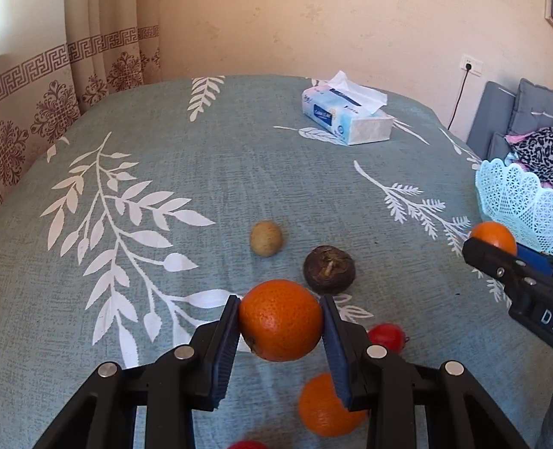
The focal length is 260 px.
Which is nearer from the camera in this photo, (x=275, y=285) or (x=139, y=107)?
(x=275, y=285)

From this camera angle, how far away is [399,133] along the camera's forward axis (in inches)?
15.97

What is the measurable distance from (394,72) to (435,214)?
3.613 ft

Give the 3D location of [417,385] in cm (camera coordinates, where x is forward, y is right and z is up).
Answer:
(5.9, 4.1, -4.7)

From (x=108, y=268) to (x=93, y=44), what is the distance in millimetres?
564

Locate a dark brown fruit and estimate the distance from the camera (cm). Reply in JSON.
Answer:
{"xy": [329, 269], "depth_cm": 18.2}

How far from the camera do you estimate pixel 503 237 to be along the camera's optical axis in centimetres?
12.7

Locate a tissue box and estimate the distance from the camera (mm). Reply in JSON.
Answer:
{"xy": [345, 117], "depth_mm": 329}

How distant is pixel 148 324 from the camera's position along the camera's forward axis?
162mm

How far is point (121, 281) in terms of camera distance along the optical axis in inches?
7.17

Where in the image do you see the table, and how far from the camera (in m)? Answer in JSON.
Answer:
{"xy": [154, 158], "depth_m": 0.298}

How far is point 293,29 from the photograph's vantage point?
2.845ft

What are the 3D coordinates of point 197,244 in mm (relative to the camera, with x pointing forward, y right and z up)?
(215, -67, -17)

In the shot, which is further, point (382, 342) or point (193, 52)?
point (193, 52)

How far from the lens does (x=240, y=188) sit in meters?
0.270

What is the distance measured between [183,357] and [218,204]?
0.635 feet

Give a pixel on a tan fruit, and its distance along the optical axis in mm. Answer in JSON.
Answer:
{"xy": [267, 238], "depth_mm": 203}

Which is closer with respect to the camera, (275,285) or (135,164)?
(275,285)

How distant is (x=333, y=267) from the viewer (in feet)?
0.599

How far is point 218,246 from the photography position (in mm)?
217

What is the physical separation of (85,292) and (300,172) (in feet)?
0.819
